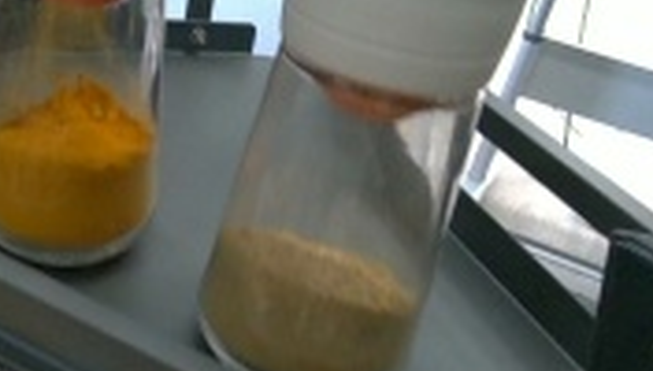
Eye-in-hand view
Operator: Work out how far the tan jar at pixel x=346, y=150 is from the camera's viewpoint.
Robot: 199 mm
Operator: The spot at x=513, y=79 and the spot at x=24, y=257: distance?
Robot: 1714 mm
